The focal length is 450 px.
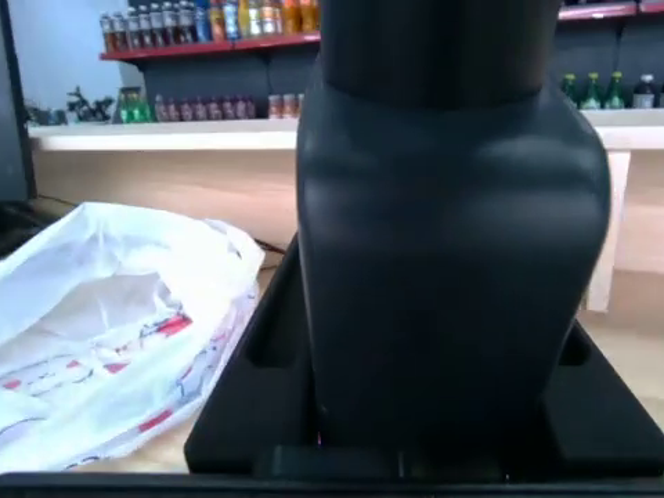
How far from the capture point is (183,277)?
51.8 centimetres

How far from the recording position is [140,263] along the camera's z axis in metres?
0.539

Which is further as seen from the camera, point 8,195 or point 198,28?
point 198,28

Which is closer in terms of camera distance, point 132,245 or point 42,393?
point 42,393

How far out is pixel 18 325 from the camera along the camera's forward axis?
47.0cm

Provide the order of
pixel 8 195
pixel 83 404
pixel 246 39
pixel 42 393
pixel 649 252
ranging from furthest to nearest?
pixel 246 39 → pixel 8 195 → pixel 649 252 → pixel 42 393 → pixel 83 404

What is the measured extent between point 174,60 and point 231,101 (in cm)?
37.5

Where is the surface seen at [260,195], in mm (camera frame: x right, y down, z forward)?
(-100, -76, 662)

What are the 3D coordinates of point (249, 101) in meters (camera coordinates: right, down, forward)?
(-0.371, -0.678, 2.126)

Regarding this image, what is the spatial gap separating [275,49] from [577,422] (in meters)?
2.217

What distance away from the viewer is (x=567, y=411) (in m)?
0.071

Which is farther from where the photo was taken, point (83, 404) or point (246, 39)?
point (246, 39)

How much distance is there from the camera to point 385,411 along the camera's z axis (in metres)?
0.069

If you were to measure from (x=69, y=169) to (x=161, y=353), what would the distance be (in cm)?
56.5

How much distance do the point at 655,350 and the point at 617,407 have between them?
377 millimetres

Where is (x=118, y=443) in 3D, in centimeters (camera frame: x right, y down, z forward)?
(-14.2, 13.0, 31.6)

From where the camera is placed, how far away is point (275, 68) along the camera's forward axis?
210.4 centimetres

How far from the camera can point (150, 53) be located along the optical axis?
2.098m

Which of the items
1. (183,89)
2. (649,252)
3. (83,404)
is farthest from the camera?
(183,89)

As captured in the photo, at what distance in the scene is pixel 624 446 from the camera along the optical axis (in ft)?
0.211

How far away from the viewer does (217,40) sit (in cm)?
201.2

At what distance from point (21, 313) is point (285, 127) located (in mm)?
324

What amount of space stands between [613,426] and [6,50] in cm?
74.7
